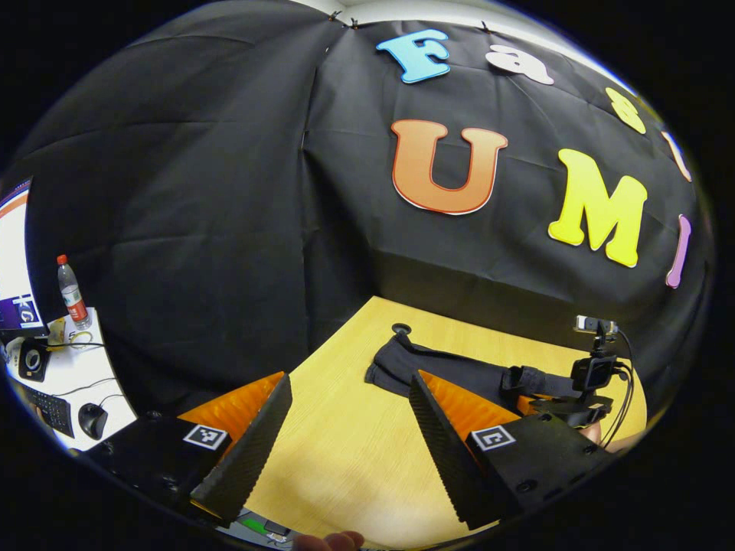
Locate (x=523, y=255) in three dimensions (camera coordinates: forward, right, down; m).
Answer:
(0.548, 0.408, -0.060)

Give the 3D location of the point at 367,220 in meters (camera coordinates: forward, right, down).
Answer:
(0.690, 0.000, -0.179)

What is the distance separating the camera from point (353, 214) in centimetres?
69.2

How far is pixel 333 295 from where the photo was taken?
84.5 cm

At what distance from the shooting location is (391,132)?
1.920 ft

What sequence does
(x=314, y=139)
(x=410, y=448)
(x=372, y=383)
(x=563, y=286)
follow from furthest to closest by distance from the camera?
(x=314, y=139) → (x=563, y=286) → (x=372, y=383) → (x=410, y=448)

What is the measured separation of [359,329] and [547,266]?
0.54 m

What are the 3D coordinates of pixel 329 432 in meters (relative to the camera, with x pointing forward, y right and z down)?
(0.310, -0.058, 0.282)

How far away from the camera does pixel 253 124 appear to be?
0.47 metres

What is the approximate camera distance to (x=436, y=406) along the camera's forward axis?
100 millimetres

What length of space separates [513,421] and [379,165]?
0.70 metres

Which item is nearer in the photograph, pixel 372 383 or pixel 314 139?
pixel 372 383

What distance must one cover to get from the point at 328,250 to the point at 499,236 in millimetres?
517

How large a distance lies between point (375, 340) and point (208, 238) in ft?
1.68

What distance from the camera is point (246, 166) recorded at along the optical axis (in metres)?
0.52

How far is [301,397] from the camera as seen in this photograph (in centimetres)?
37.3

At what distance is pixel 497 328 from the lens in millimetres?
667

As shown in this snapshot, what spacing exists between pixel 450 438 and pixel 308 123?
81.7cm

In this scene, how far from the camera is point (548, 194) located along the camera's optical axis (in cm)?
46.8

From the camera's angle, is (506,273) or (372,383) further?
(506,273)

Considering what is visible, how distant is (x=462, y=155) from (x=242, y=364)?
0.99 m

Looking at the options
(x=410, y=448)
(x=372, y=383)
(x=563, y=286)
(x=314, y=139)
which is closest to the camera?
(x=410, y=448)

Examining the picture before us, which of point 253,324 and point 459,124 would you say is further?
point 253,324
